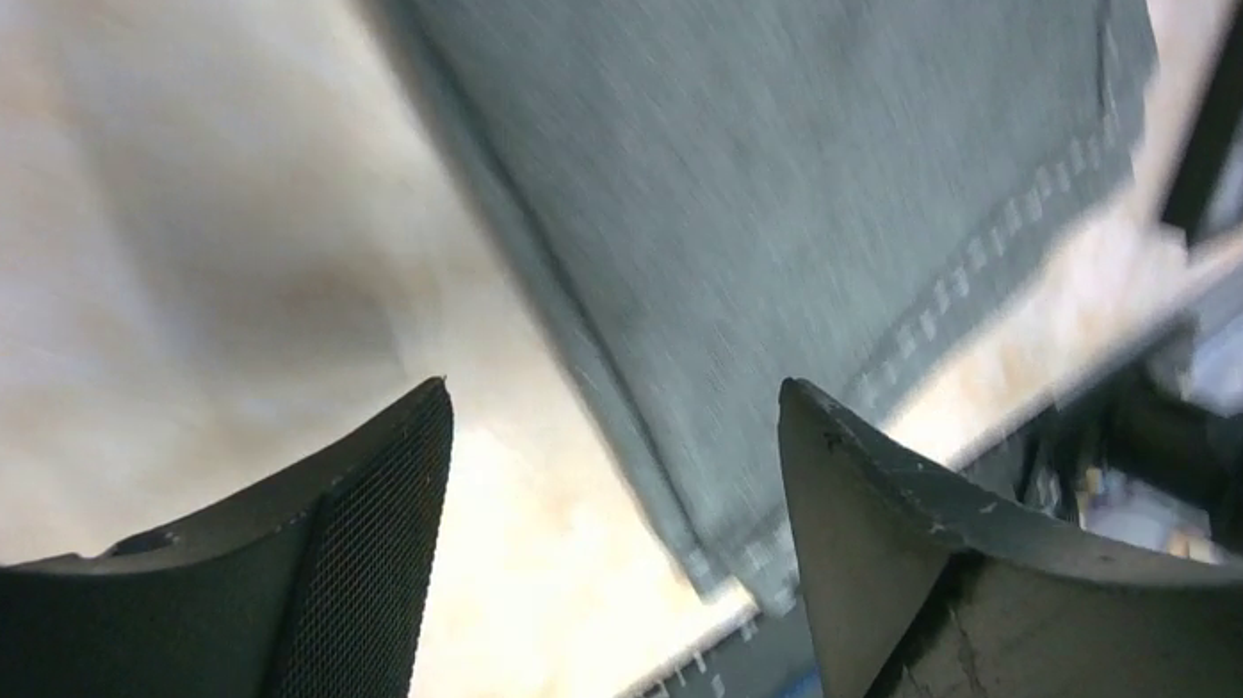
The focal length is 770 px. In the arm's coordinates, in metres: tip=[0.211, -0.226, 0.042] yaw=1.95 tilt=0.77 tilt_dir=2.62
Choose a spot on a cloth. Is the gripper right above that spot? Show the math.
Cloth: at (779, 81)
Where the gripper would land: (529, 338)
Offset right in the picture ≈ 0.072 m
Offset up in the picture ≈ 0.051 m
Picture right, in the arm's axes = (cos(yaw), sin(yaw)) = (cos(1.95), sin(1.95)) = (-0.370, 0.929)
Picture up, in the arm's axes = (-sin(yaw), cos(yaw)) = (-0.929, -0.370)
Move = offset right × picture right + offset up × picture up = 0.072 × (-0.370, 0.929) + 0.051 × (-0.929, -0.370) = (-0.074, 0.048) m
New position = tip + move = (0.211, -0.226) + (-0.074, 0.048) = (0.137, -0.178) m
Distance to move = √((-0.074)² + 0.048²) = 0.088 m
Lined up (within 0.02 m)? 0.088 ≥ 0.02, so no
